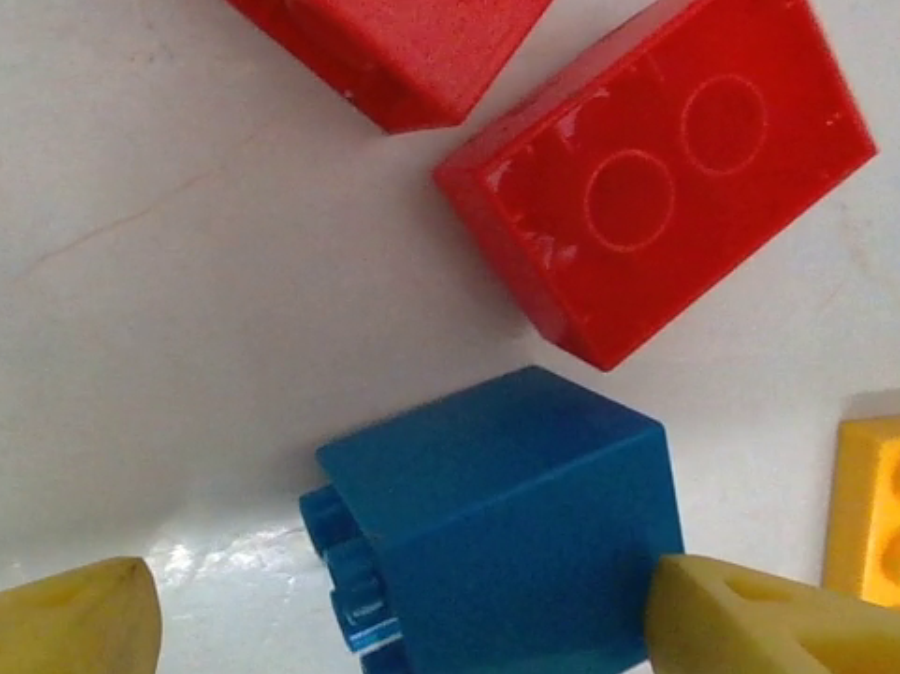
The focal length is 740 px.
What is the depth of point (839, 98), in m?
0.094
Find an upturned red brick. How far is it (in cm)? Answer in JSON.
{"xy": [661, 154], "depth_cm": 9.1}
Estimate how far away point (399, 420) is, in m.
0.112
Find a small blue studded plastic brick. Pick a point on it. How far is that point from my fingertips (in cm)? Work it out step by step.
Where the fingertips would meet: at (402, 594), depth ≈ 9.4 cm
Small blue studded plastic brick: at (511, 575), depth ≈ 8.6 cm
Forward = object depth − fingertip depth = 8.6 − 9.4 = -0.8 cm
Right of the fingertips ≈ 1.3 cm
Down from the fingertips ≈ -0.5 cm
Total distance = √(forward² + right² + down²) = √((-0.8)² + 1.3² + (-0.5)²) = 1.6 cm
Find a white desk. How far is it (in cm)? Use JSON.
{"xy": [36, 304], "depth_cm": 9.9}
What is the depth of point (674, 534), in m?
0.092
